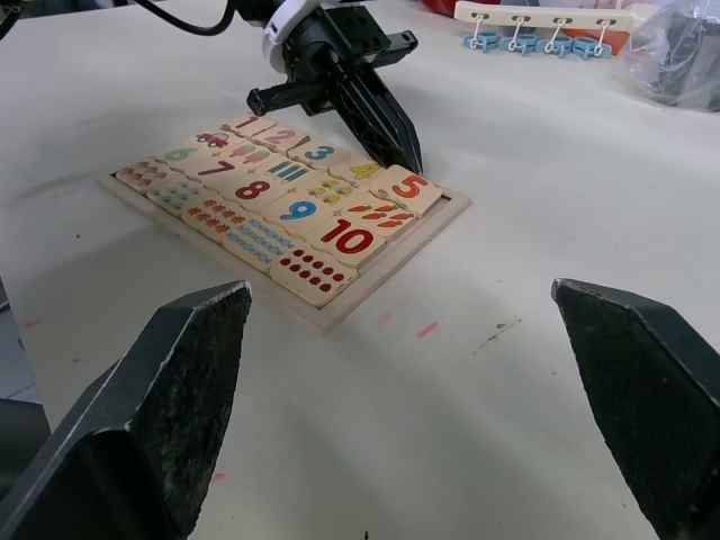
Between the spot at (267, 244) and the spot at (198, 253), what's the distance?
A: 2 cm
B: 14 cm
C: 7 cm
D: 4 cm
D: 4 cm
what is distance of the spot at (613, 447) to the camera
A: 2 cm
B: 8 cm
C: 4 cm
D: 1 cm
B: 8 cm
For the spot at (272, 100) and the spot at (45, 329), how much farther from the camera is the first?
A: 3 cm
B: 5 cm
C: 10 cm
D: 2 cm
B: 5 cm
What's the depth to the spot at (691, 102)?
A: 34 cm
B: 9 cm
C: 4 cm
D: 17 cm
A: 34 cm
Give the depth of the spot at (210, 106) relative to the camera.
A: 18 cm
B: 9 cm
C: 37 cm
C: 37 cm
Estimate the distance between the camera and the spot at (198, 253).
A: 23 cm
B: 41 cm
A: 23 cm
